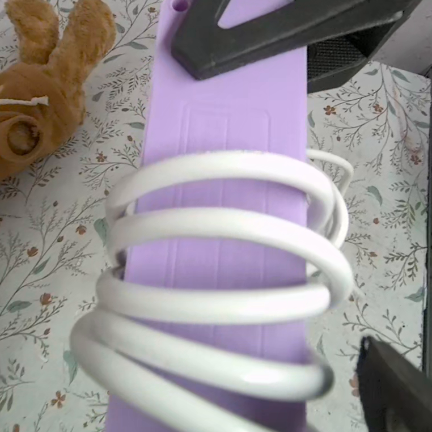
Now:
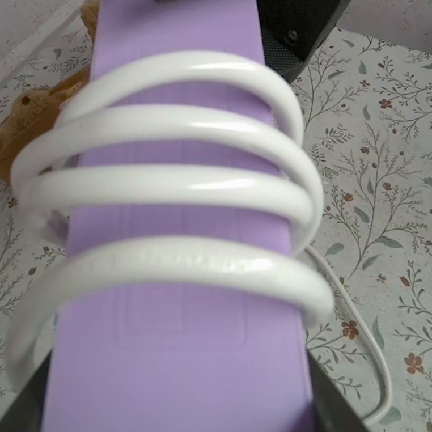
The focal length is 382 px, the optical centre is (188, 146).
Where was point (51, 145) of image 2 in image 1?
moved
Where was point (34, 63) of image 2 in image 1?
out of view
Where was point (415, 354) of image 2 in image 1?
hidden
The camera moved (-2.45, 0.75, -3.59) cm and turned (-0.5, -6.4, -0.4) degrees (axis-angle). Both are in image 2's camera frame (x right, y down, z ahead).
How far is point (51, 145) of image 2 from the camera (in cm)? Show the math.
Match in image 1: it moved, so can't triangulate
Depth by eye ≈ 8.0 cm
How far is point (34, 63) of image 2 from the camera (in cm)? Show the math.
Match in image 1: out of view, so can't triangulate
Depth by eye ≈ 64.2 cm
